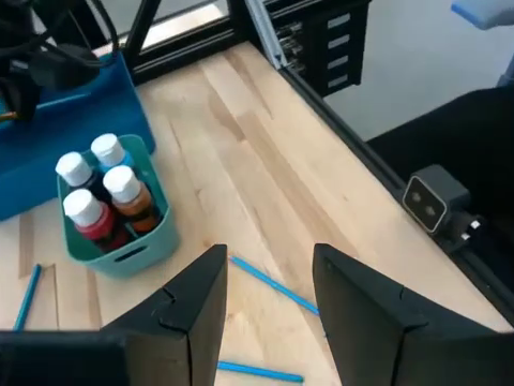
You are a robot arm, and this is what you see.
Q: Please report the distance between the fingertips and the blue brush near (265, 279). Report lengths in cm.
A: 22.7 cm
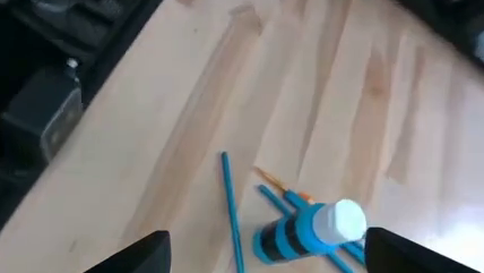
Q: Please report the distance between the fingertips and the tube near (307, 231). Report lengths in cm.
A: 13.6 cm
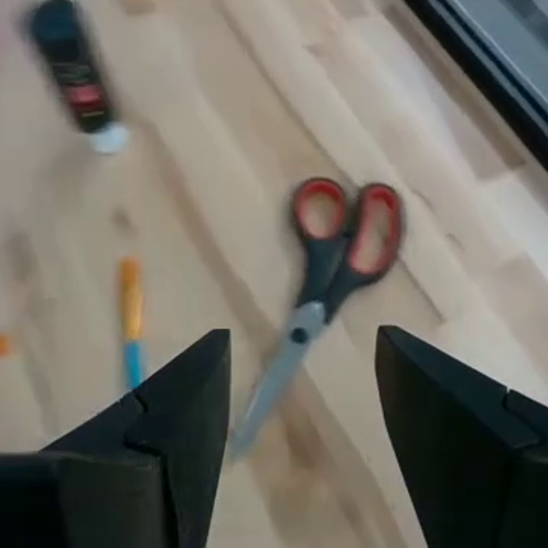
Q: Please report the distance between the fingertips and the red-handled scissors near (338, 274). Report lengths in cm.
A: 19.8 cm
